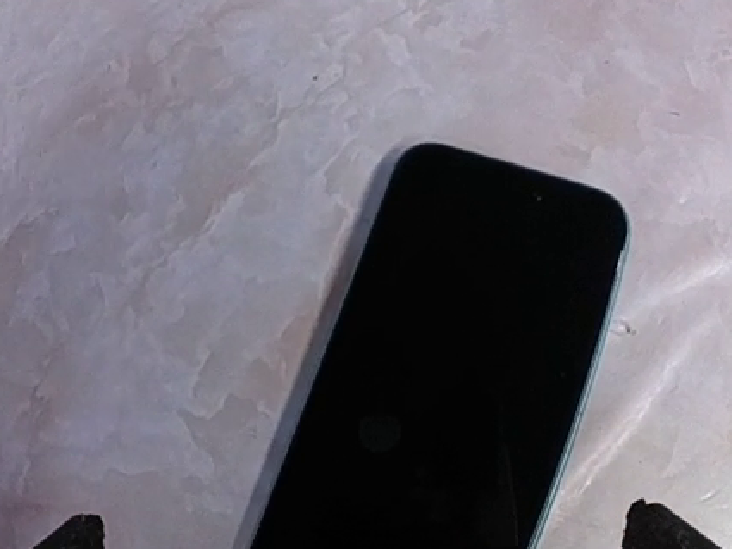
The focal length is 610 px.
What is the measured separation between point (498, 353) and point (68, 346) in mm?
135

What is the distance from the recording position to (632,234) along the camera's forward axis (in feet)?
0.552

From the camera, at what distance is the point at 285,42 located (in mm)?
202

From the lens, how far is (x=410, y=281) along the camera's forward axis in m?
0.167

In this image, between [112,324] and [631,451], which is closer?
[631,451]

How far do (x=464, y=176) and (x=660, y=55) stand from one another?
8.7cm

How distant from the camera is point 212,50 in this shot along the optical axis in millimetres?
206

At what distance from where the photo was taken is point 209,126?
197mm

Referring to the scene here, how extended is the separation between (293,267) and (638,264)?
0.334ft

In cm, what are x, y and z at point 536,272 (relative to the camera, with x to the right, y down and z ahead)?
(4.6, 0.0, 16.2)

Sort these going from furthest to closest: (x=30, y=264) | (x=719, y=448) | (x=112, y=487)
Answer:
(x=30, y=264) > (x=112, y=487) > (x=719, y=448)

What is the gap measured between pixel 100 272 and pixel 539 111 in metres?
0.152

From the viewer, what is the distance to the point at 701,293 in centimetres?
16.1

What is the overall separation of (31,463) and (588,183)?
0.199m

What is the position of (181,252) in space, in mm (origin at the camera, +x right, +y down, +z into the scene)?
(-58, -7, 186)

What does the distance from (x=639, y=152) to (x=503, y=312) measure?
0.070m

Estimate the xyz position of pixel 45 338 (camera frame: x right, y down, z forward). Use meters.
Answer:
(-0.108, 0.022, 0.185)

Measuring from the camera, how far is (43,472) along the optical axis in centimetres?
17.3

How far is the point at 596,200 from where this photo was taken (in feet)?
0.534

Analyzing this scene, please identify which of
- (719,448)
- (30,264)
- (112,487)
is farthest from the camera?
(30,264)

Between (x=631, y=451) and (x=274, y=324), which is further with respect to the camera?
(x=274, y=324)

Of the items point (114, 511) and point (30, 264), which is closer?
point (114, 511)

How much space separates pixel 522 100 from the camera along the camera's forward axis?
18.4 cm
